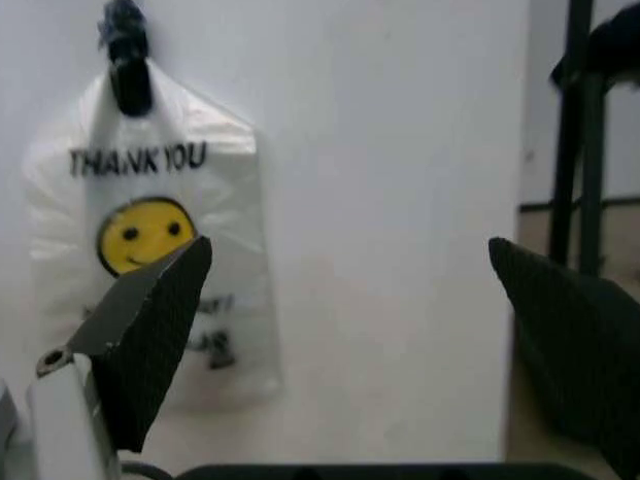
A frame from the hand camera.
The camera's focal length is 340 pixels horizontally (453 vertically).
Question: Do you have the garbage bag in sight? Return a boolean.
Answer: true

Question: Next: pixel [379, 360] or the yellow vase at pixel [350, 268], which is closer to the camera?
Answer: not in view

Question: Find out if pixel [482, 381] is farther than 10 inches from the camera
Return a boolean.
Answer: true

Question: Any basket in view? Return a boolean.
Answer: false

